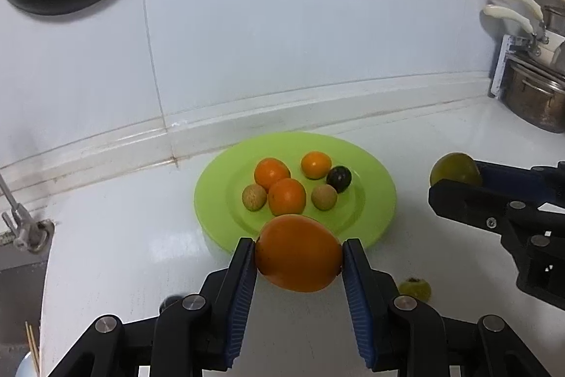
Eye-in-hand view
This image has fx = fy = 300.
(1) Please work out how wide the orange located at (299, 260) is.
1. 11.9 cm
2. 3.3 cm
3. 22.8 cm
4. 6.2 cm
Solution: 2.
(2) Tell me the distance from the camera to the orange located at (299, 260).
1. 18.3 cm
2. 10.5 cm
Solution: 2.
